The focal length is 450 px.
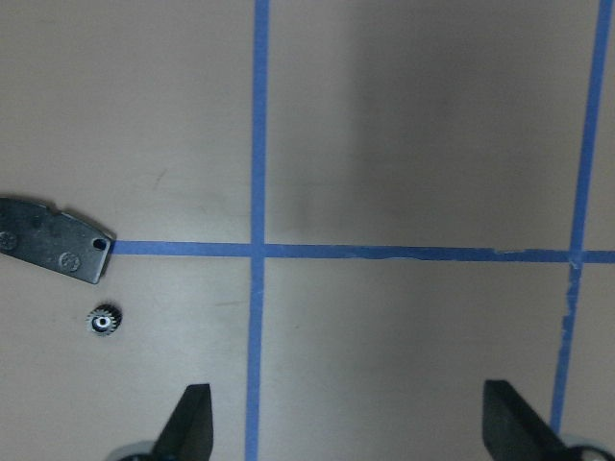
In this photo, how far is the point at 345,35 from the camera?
12.14 inches

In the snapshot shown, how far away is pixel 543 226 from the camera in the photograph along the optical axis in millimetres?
334

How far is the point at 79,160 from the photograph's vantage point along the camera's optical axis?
0.313m

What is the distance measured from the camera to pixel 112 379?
0.336 metres

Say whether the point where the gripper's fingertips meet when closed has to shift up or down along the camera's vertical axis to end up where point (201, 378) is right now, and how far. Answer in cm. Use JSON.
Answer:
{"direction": "down", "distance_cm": 5.4}

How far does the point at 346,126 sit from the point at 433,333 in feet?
0.558

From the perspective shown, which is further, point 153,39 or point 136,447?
point 136,447

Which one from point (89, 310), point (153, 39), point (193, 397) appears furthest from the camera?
point (89, 310)

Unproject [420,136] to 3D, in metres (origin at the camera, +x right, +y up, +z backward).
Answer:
(0.079, 0.069, -0.320)

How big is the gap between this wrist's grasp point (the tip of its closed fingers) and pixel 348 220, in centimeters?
18.0

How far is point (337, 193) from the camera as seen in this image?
32.4cm

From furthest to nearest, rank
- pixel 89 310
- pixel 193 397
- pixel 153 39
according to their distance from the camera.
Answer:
pixel 89 310 > pixel 153 39 > pixel 193 397

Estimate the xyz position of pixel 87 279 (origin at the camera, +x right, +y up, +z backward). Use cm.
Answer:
(-15.7, -3.3, -31.5)

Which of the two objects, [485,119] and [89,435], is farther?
[89,435]

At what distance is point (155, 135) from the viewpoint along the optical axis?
12.31 inches

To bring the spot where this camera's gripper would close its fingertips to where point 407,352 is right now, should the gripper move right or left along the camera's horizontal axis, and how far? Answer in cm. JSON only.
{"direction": "right", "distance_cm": 6.3}

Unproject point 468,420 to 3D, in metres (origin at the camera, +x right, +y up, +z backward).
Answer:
(0.126, -0.149, -0.353)

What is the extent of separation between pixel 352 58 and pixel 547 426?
26.2 cm

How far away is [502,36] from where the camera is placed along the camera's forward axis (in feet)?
1.026

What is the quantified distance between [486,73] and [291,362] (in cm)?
25.5

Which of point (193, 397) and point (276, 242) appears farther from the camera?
point (276, 242)

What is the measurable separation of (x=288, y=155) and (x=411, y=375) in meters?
0.193

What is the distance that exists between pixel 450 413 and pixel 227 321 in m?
0.190

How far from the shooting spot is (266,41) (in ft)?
1.007

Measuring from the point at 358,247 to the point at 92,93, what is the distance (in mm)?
216

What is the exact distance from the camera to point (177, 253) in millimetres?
325

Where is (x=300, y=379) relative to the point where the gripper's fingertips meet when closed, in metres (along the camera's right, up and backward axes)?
(-0.020, -0.056, -0.182)
